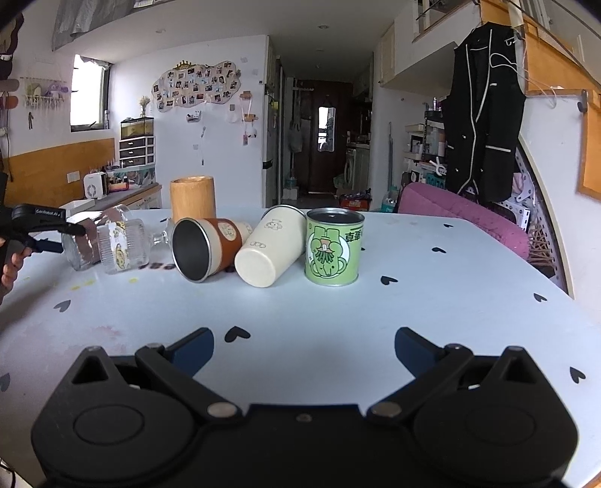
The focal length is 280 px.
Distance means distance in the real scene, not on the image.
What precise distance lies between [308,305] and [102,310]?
0.247 m

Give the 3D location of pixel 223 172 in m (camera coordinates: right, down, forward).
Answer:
(-0.763, -0.804, 2.398)

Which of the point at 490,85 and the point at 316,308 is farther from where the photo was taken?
the point at 490,85

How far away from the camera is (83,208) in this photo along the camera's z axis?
148.8cm

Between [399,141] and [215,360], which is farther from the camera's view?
[399,141]

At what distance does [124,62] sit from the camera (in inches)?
72.82

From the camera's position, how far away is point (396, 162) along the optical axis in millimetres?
2228

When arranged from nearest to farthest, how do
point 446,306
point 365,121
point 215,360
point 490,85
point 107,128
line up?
point 215,360
point 446,306
point 490,85
point 107,128
point 365,121

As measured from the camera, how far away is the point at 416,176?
5.092ft

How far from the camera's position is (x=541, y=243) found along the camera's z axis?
55.1 centimetres

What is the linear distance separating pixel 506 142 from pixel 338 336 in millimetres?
772

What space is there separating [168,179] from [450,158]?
243.0 cm

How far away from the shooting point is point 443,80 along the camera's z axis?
4.558ft

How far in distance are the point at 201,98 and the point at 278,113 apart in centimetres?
94.9

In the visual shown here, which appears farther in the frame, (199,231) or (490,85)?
(490,85)

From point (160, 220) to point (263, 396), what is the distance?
52.6 cm

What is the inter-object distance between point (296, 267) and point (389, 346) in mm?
184

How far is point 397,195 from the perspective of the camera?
2049mm

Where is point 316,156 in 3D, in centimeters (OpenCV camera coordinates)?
(15.3, -163.2, 417.1)

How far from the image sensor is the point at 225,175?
2410mm

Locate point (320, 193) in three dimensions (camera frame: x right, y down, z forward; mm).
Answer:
(215, -1065, 4358)

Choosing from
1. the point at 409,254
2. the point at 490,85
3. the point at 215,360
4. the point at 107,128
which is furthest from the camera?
the point at 107,128

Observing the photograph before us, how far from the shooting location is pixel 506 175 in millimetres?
646
